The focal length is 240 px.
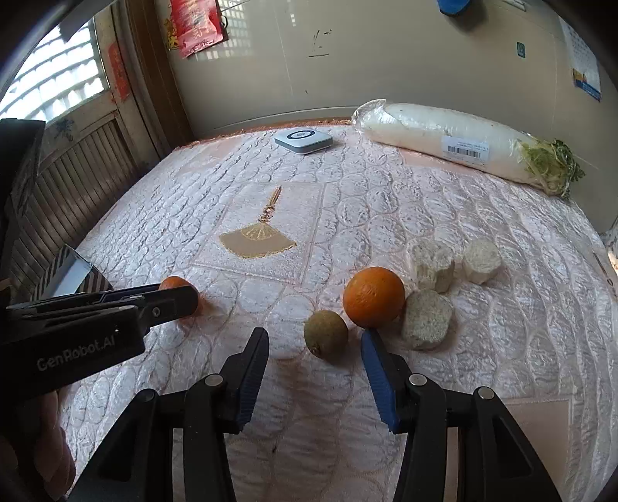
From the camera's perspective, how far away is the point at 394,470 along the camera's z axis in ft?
0.260

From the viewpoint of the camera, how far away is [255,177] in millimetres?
277

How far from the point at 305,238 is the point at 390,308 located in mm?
101

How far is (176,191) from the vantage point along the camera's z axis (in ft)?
1.012

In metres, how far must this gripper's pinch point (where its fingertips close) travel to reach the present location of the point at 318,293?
0.035

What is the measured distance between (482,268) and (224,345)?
0.172m

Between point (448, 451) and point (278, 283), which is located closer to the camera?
point (448, 451)

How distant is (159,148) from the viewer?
56.6cm

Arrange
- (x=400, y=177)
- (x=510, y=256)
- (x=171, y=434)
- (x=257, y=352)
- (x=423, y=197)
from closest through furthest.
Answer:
(x=171, y=434) → (x=257, y=352) → (x=510, y=256) → (x=423, y=197) → (x=400, y=177)

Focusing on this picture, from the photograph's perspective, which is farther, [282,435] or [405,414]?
[282,435]

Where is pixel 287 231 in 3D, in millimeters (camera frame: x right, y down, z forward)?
(-19, -37, 199)

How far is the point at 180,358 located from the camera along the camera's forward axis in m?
0.135

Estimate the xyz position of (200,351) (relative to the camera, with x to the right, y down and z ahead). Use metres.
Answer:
(-0.071, 0.050, 0.137)

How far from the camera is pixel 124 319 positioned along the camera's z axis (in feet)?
0.214

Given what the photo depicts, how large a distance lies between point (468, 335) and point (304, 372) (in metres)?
0.098

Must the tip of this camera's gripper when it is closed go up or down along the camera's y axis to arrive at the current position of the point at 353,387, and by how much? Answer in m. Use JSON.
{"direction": "down", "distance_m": 0.022}

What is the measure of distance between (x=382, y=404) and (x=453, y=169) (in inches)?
10.88

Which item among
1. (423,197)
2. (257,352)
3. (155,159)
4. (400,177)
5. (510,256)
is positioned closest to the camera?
(257,352)

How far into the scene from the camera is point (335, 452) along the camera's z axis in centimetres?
9.1

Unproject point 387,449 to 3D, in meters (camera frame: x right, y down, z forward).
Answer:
(0.037, 0.084, 0.088)

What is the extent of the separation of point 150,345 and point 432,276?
0.657 feet

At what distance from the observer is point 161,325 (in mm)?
155

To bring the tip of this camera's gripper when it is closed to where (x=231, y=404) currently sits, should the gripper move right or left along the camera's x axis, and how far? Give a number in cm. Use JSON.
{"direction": "left", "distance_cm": 2.7}

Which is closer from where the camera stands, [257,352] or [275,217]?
[257,352]

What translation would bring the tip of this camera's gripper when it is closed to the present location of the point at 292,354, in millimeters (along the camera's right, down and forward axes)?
(-11, 9, 0)

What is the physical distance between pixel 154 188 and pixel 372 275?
1.403 ft

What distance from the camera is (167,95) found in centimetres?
48.6
